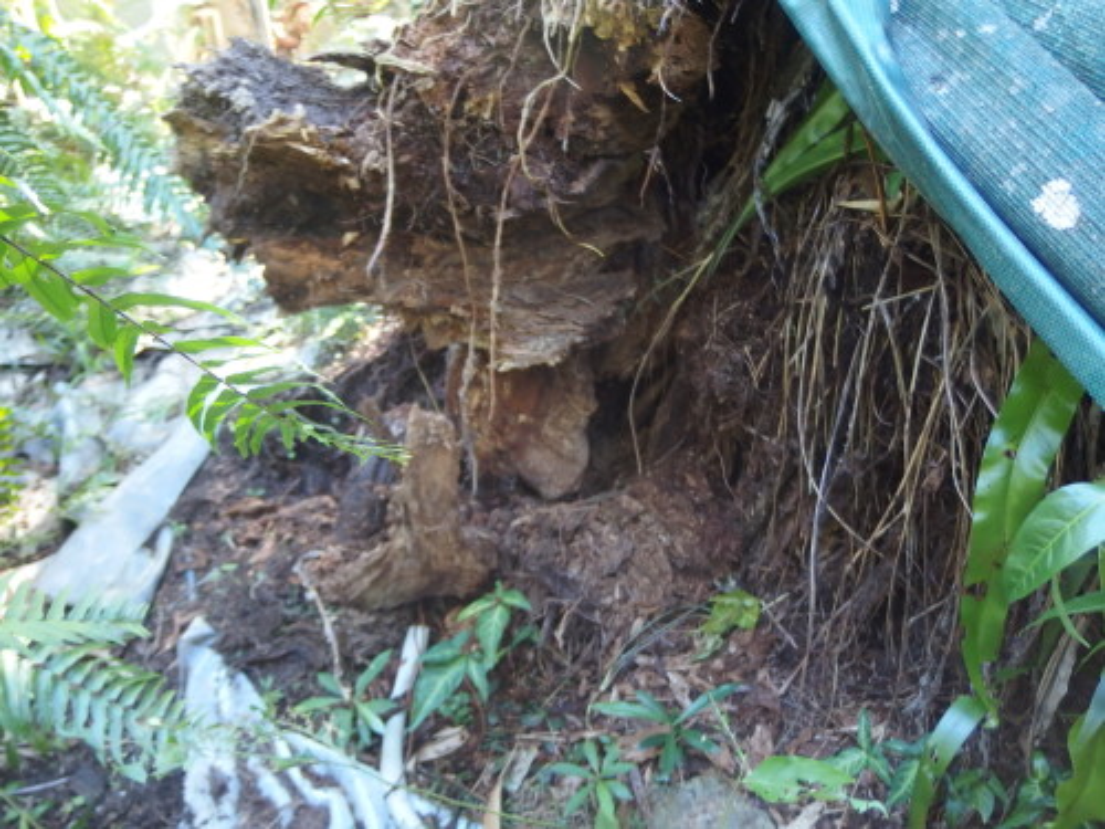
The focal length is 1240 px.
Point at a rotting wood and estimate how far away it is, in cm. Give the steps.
Pixel: (414, 533)
Endpoints: (379, 606), (454, 427)
Size in pixels = √((454 - 379)² + (606 - 427)²) = 194 px
True size ≈ 16.8 cm
Depth = focal length · true size / size in pixels = 1240 · 16.8 / 194 = 107.4 cm
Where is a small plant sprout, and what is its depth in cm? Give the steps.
Pixel: (670, 723)
Endpoints: (593, 708), (741, 688)
Size in pixels = √((741 - 593)² + (708 - 688)²) = 149 px
True size ≈ 11.8 cm
Depth = focal length · true size / size in pixels = 1240 · 11.8 / 149 = 98.2 cm
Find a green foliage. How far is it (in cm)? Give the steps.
Pixel: (1008, 500)
Endpoints: (973, 686), (1044, 350)
Size in pixels = √((1044 - 973)² + (686 - 350)²) = 343 px
True size ≈ 22.3 cm
Depth = focal length · true size / size in pixels = 1240 · 22.3 / 343 = 80.6 cm
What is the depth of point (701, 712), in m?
0.994
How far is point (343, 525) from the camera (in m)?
1.206
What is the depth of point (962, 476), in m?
0.884
